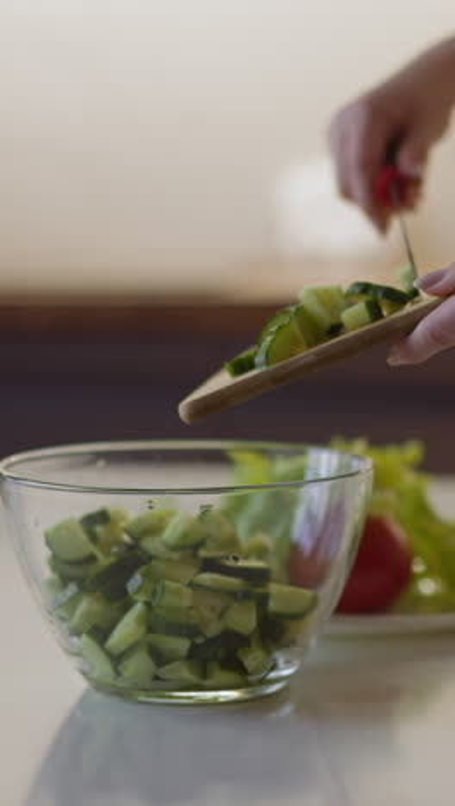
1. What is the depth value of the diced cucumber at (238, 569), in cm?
97.5 cm
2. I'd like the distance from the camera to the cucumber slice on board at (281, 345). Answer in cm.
99.4 cm
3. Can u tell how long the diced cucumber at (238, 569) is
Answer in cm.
3.7 cm
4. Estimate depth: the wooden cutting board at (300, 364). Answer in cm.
97.6 cm
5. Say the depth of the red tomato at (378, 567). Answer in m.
1.183 m
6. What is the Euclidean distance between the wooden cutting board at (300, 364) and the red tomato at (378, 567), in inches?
9.9 in
